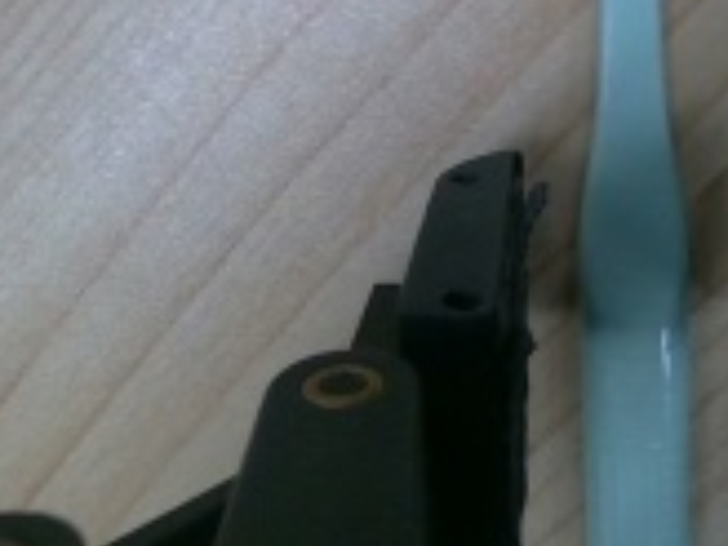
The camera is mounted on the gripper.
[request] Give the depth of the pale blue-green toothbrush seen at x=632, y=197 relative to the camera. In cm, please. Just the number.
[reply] 10.5
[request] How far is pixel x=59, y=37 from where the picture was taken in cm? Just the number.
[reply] 11.7
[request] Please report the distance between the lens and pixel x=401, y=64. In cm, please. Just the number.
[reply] 10.9
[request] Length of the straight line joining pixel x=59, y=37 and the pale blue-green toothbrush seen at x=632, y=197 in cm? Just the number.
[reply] 6.8
